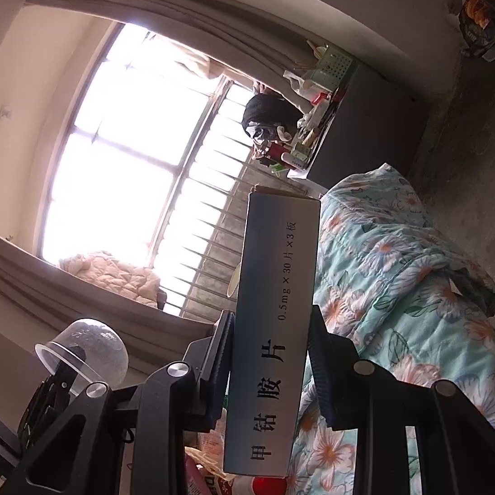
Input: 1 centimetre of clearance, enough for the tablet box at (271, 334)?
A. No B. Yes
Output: A.
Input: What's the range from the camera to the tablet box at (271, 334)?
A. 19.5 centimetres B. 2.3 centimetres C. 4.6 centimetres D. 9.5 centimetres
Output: D.
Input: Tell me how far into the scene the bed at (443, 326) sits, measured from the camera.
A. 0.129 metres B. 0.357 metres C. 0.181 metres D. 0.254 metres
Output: C.
